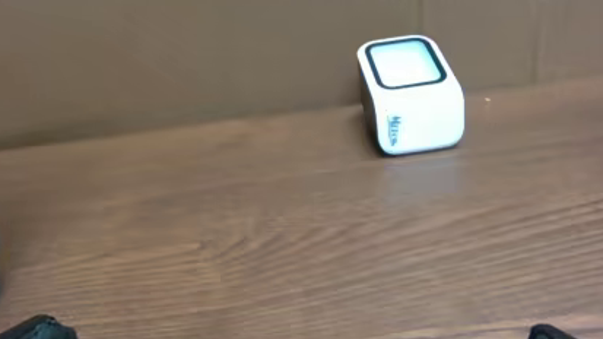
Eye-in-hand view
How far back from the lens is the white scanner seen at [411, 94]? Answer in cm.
46.7 cm
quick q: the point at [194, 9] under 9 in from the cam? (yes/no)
no
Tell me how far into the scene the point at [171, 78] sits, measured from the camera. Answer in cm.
60.6 cm
